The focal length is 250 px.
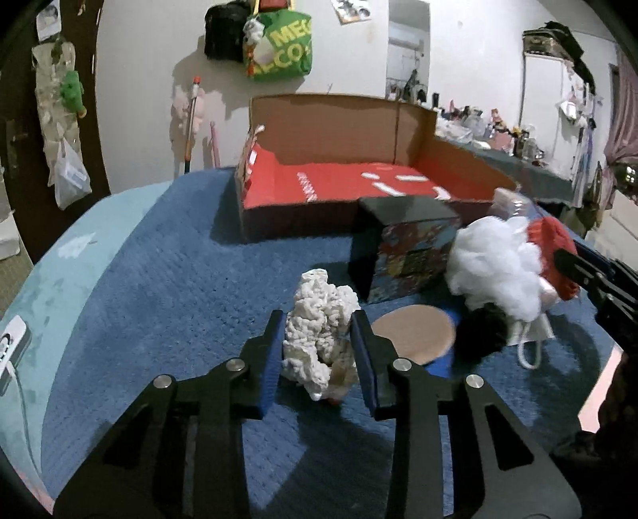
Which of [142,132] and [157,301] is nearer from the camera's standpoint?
[157,301]

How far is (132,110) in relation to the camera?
2.981 ft

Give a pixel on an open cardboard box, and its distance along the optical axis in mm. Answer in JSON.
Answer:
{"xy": [339, 182], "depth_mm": 360}

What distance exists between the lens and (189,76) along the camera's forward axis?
35.45 inches

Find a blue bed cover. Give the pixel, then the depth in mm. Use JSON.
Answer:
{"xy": [158, 279], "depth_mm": 179}

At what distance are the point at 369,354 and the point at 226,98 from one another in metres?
1.360

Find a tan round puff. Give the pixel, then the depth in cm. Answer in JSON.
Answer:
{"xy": [415, 330], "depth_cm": 12.4}

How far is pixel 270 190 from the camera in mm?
284

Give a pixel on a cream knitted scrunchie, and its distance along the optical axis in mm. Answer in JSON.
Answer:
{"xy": [314, 296], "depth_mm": 115}

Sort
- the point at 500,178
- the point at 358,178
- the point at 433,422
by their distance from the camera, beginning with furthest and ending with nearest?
1. the point at 358,178
2. the point at 500,178
3. the point at 433,422

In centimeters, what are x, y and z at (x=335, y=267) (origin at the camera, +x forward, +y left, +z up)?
(20.1, -1.5, -1.0)

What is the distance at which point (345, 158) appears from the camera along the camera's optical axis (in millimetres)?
449

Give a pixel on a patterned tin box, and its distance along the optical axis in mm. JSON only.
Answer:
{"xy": [407, 248], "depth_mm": 149}

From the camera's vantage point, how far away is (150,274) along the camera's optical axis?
0.184m

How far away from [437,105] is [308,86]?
0.806m

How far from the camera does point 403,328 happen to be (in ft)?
0.427

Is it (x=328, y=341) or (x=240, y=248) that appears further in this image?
(x=240, y=248)

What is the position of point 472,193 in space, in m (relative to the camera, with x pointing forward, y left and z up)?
(0.332, -0.251, 0.098)

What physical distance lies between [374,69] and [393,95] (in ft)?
9.743

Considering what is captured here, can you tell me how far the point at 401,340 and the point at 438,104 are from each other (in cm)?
162.7

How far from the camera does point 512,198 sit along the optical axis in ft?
0.559

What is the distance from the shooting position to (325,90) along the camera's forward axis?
110.4cm
